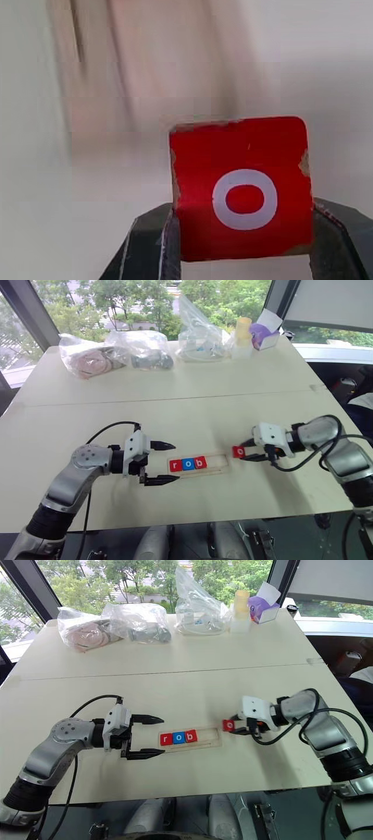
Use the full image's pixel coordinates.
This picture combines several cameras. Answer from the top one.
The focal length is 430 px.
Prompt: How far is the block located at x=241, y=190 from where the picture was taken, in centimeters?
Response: 9.2 centimeters.

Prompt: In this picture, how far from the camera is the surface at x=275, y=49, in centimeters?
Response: 14.7 centimeters.

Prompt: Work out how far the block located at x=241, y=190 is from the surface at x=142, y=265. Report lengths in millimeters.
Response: 31 millimeters.

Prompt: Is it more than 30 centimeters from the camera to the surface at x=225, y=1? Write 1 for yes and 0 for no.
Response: 0

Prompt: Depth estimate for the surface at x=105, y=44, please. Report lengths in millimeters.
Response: 141 millimeters.

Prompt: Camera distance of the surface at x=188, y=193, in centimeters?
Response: 9.4 centimeters.

